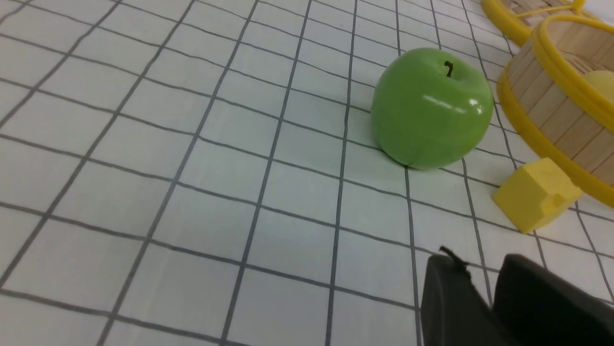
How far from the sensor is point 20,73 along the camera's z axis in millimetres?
263

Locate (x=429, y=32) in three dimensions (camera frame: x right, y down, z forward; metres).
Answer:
(0.134, -0.153, 0.477)

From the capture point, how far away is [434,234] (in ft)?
0.894

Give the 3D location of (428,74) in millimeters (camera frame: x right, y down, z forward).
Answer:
(74, -61, 268)

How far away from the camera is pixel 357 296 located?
22.6 cm

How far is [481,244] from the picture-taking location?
0.914 feet

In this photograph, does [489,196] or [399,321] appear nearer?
[399,321]

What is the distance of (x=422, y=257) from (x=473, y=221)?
0.190ft

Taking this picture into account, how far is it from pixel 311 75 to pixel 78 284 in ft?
0.754

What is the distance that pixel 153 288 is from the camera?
19.9cm

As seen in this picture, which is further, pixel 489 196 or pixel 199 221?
pixel 489 196

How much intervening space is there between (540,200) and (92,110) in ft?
0.933

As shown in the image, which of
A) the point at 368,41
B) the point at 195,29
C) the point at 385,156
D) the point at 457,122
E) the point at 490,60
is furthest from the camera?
the point at 490,60

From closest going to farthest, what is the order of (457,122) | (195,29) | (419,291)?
(419,291)
(457,122)
(195,29)

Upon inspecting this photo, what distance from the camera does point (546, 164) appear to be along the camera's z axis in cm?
30.0

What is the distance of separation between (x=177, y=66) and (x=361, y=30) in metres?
0.202

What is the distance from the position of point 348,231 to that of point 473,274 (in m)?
0.079

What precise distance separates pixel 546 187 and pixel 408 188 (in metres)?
0.087

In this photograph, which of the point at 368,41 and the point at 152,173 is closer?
the point at 152,173

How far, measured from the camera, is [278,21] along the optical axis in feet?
1.287

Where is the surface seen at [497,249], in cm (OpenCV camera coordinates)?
(12.3, 4.9, 28.0)

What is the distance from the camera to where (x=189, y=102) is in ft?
0.945

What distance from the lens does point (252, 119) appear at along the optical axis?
295 millimetres
